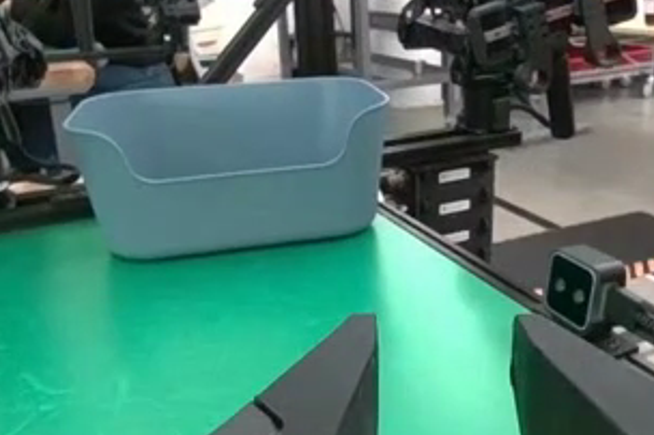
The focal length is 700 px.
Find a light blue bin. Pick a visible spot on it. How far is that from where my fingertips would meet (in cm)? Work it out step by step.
Where the fingertips would meet: at (444, 346), depth ≈ 11.0 cm
Light blue bin: at (196, 153), depth ≈ 71.8 cm
Forward = object depth - fingertip depth = 71.8 - 11.0 = 60.8 cm
Right of the fingertips ≈ -19.8 cm
Down from the fingertips ≈ -9.1 cm
Straight-line distance = √(forward² + right² + down²) = √(60.8² + (-19.8)² + (-9.1)²) = 64.6 cm
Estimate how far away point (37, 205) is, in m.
0.69
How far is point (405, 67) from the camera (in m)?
4.81
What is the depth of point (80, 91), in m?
1.93
